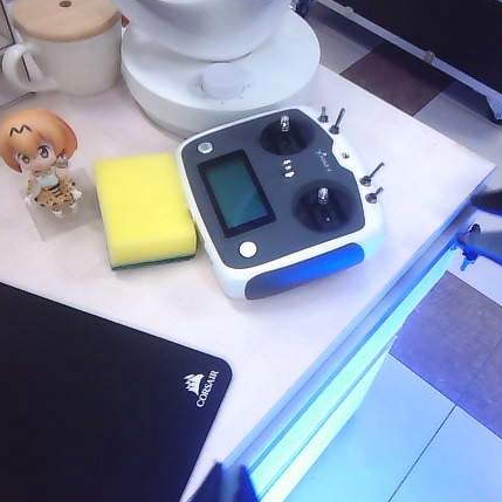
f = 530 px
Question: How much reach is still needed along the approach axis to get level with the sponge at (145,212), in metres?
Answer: The sponge at (145,212) is 0.341 metres ahead.

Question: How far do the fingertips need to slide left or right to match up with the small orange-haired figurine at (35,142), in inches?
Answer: Close to 7.1 inches to the left.

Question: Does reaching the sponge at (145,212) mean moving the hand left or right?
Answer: Left for the sponge at (145,212).

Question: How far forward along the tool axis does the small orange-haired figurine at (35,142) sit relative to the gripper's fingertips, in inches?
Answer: 13.1 inches more.

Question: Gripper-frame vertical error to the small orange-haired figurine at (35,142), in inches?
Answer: Move the gripper 1.5 inches down.

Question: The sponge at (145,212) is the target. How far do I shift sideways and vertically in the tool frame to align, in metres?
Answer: Shift 0.107 metres to the left and 0.099 metres down.

